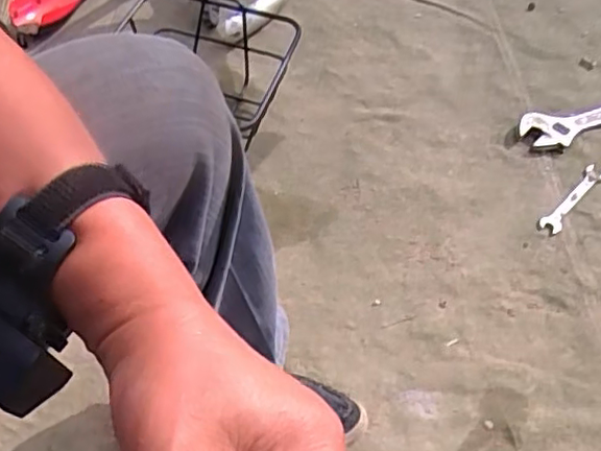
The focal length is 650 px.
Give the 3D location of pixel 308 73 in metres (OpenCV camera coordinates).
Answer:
(0.010, -0.246, 1.064)

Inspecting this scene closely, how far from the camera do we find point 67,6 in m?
1.192

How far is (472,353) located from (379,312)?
12.2 cm

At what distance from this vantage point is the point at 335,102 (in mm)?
1025

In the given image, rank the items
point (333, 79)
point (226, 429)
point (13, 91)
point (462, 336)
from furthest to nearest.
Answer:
point (333, 79), point (462, 336), point (13, 91), point (226, 429)

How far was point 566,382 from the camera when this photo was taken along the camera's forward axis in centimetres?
79.5

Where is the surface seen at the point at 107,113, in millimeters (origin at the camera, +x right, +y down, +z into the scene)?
(-103, -60, 341)

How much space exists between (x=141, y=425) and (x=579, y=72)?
1.011m

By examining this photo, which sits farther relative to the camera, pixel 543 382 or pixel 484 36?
pixel 484 36

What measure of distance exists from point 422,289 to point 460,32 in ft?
1.553

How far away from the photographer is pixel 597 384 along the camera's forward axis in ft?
2.603

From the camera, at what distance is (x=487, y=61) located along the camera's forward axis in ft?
3.484

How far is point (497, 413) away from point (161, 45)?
595mm

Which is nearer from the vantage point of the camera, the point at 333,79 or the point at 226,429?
the point at 226,429

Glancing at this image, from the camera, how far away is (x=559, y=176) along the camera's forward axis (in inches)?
37.41

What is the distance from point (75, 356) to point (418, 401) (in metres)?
0.416

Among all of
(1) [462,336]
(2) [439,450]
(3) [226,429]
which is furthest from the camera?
(1) [462,336]

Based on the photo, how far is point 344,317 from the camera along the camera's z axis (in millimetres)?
829

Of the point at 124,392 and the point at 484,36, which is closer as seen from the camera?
the point at 124,392

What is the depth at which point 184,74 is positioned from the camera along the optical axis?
0.371 m

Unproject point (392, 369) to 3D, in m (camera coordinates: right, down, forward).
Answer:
(0.111, 0.176, 0.797)

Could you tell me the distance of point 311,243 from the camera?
0.887 m

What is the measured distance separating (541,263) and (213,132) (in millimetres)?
625
